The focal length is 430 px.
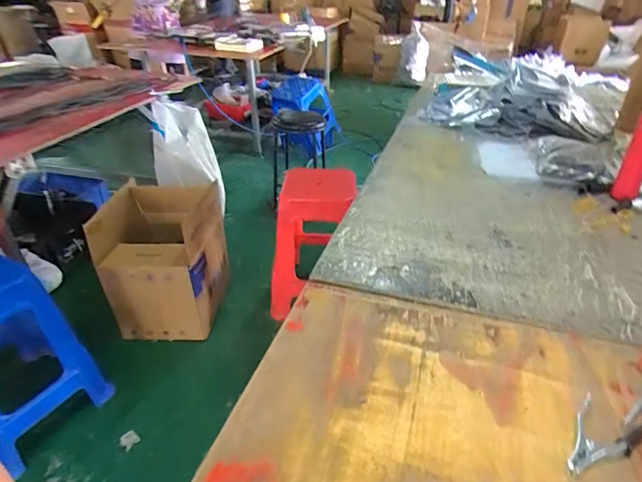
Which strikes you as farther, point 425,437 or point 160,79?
point 160,79

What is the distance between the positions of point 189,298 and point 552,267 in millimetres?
1178

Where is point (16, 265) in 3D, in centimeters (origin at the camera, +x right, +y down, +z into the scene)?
(-85.1, 6.8, 128.1)

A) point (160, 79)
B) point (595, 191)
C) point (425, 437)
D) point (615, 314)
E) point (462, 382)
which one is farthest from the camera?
point (160, 79)

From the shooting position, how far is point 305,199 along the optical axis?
164.9 centimetres

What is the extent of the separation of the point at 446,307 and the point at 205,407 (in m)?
1.04

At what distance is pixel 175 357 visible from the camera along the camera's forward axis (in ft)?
5.68

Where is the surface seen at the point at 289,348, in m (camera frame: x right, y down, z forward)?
(-0.050, 0.176, 0.710)

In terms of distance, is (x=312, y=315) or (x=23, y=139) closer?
(x=312, y=315)

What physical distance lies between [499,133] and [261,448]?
1352 millimetres

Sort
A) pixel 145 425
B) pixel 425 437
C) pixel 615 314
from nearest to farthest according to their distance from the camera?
pixel 425 437, pixel 615 314, pixel 145 425

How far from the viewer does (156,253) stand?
158.3 cm

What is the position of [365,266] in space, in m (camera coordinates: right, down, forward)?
(0.093, 0.052, 0.885)

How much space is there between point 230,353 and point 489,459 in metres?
1.29

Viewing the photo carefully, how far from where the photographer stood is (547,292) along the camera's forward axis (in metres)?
0.81

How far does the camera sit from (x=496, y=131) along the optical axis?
1520 mm

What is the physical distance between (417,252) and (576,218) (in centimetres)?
46.2

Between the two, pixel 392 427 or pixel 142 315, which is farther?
pixel 142 315

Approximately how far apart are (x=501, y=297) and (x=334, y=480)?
464mm

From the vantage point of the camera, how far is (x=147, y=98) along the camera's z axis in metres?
1.81

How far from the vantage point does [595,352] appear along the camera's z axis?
27.15 inches

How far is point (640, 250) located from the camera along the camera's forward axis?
91.6 cm

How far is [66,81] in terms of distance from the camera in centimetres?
196.2
